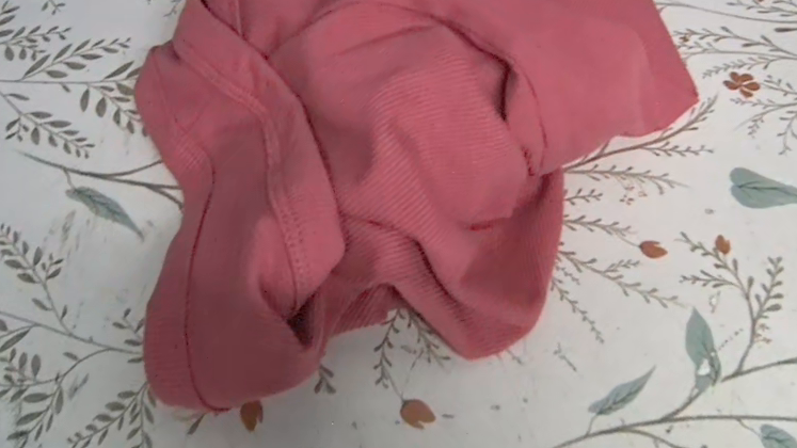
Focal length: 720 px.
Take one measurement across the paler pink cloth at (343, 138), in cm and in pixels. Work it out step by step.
Physical size: about 21.4 cm
Opposite edges: (157, 145), (664, 126)
Apparent size = sqrt((664 - 157)^2 + (145 - 126)^2) = 507 px
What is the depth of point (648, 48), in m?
0.318
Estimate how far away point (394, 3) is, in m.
0.257
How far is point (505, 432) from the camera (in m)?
0.245
